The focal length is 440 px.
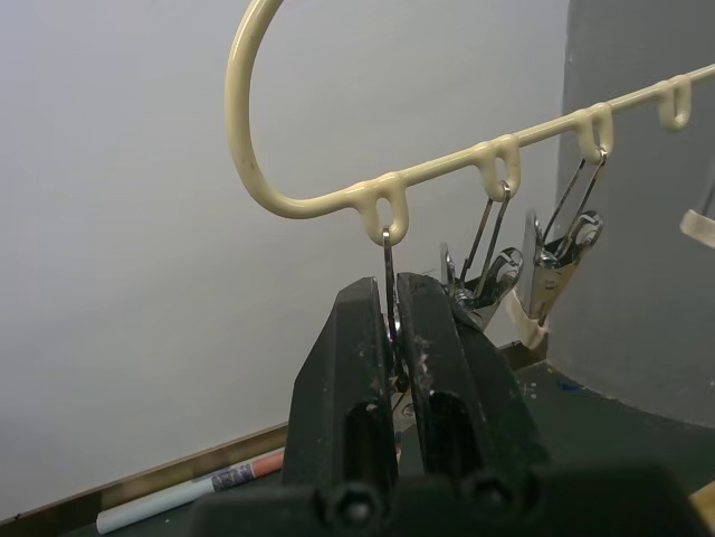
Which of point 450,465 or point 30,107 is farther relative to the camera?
point 30,107

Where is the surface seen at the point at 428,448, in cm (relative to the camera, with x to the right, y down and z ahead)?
(1.0, 2.6, 6.5)

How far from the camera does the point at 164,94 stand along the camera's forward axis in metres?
0.601

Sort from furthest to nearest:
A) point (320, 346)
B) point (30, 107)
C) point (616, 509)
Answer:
point (30, 107) → point (320, 346) → point (616, 509)

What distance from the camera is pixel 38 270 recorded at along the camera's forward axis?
63.1cm

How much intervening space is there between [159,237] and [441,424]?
2.230ft

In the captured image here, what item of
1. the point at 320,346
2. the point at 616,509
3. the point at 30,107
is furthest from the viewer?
the point at 30,107

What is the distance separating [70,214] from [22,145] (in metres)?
0.100

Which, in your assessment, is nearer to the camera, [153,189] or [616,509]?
[616,509]

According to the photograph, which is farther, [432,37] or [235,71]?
[432,37]

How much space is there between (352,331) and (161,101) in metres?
0.635

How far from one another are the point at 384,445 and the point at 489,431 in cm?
1.5

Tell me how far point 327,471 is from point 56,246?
28.04 inches

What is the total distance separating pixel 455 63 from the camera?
2.322 ft

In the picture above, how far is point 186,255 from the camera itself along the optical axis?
68.4 cm

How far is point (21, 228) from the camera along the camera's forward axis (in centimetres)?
60.8

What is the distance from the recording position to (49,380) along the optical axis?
0.693 m

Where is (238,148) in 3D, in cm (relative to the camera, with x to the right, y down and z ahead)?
(-3.1, -3.0, 11.2)

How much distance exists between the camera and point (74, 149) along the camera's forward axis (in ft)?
1.938

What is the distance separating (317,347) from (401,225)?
0.170 feet

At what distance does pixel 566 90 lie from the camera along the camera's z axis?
0.777m

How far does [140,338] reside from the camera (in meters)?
0.711

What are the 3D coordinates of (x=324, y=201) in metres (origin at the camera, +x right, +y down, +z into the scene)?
(-0.010, -0.017, 0.117)
